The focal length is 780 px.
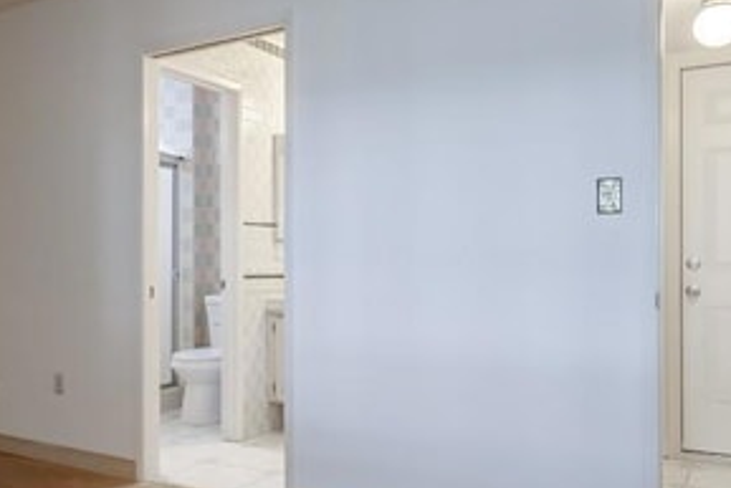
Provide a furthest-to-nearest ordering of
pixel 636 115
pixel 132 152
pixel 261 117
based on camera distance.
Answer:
1. pixel 261 117
2. pixel 132 152
3. pixel 636 115

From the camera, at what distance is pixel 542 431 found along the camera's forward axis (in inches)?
117

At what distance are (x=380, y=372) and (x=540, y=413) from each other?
61 cm

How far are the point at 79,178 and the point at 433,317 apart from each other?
2062 mm

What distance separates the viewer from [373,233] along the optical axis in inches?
128

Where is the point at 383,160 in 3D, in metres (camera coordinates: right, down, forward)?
(0.05, -0.34, 3.24)

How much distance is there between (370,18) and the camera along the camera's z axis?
129 inches

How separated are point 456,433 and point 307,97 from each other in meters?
1.49

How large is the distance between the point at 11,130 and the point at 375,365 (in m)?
2.54

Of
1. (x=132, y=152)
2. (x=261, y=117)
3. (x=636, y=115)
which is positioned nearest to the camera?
(x=636, y=115)

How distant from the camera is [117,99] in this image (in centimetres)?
387

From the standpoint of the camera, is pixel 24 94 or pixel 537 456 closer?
pixel 537 456

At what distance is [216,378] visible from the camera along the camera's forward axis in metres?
5.12

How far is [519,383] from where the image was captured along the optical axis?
9.89ft

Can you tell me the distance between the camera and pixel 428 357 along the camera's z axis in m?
3.16

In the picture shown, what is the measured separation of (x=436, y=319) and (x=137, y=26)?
2083 mm

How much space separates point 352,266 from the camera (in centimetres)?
330

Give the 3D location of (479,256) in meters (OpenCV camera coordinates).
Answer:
(0.40, 0.05, 3.08)

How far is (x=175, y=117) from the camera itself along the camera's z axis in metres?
6.02

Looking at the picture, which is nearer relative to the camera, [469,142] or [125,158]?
[469,142]

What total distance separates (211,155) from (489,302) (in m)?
3.62

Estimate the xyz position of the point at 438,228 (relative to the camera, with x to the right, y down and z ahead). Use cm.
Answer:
(26, -6, 315)

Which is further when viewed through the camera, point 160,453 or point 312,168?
point 160,453
